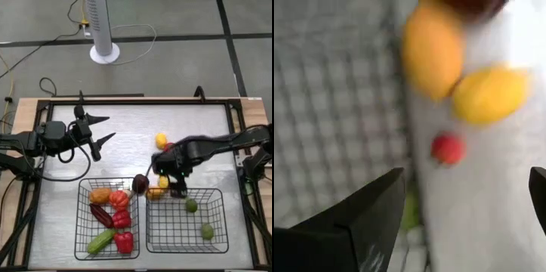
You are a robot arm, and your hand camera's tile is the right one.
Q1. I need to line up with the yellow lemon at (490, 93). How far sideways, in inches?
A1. right 1.0

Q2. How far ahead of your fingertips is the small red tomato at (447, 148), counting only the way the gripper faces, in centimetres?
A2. 11.8

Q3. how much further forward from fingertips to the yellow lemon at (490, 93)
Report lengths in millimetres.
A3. 107

